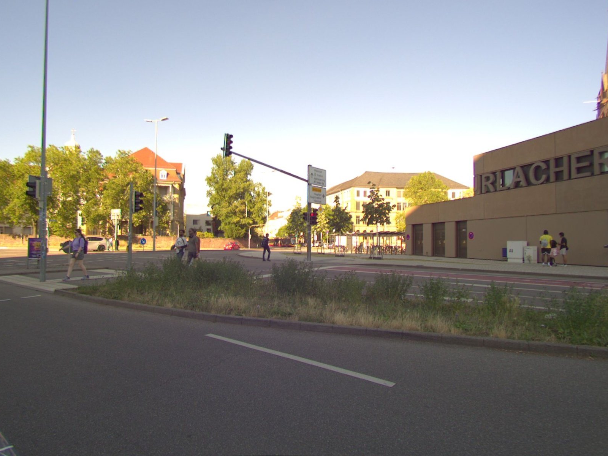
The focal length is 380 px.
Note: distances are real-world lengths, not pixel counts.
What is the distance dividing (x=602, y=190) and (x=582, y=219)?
5.62 ft

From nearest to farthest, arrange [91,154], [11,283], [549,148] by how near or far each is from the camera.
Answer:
[11,283]
[549,148]
[91,154]

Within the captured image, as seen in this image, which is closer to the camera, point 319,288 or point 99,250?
point 319,288

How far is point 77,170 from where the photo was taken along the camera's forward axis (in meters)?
66.6

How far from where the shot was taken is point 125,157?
7207 cm

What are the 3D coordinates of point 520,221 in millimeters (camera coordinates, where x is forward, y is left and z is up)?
(25357, -13738, 403)

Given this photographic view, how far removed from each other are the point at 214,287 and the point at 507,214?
23.3m

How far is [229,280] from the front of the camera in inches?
386

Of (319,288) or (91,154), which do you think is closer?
(319,288)

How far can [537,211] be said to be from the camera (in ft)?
79.4

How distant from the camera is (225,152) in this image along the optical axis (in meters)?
18.2

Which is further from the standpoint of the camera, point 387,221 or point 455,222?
point 455,222

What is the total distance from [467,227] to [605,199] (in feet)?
33.9

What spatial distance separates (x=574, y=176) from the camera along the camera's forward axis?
866 inches

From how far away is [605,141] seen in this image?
20.5 metres

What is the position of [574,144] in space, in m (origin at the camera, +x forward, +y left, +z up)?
(22.07, -14.79, 4.47)

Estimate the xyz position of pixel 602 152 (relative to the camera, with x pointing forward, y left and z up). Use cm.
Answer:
(2077, -1526, 379)

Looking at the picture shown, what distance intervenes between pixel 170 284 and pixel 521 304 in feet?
25.7

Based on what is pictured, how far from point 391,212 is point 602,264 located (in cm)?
1178

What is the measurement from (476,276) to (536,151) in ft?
43.8

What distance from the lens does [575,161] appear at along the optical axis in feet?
72.2

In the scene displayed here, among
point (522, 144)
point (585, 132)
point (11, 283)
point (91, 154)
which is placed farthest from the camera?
point (91, 154)

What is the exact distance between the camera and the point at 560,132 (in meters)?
22.8
